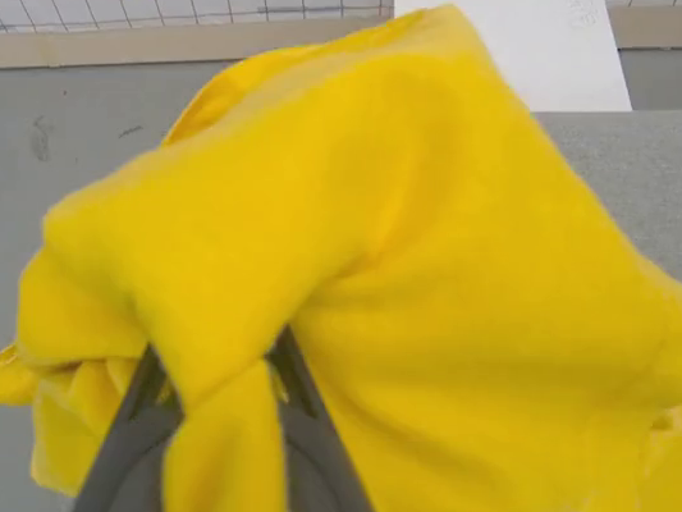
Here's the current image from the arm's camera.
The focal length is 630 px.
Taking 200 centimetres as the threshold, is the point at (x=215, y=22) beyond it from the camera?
no
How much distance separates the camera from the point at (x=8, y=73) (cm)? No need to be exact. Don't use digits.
ninety-three centimetres
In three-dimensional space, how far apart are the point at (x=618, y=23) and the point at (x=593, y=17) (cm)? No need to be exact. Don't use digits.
seventeen centimetres
